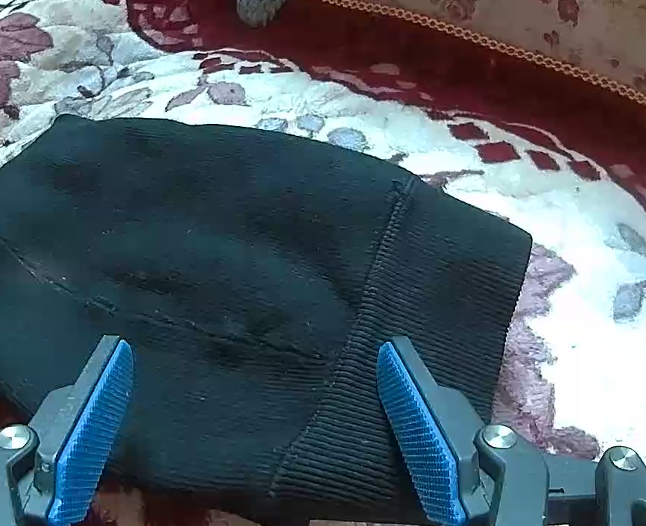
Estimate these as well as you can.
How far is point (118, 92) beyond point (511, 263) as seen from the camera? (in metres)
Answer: Roughly 0.256 metres
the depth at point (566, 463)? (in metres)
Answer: Roughly 0.080 metres
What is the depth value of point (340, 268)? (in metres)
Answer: Roughly 0.152 metres
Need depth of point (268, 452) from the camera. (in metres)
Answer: Roughly 0.119 metres
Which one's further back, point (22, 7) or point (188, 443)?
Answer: Point (22, 7)
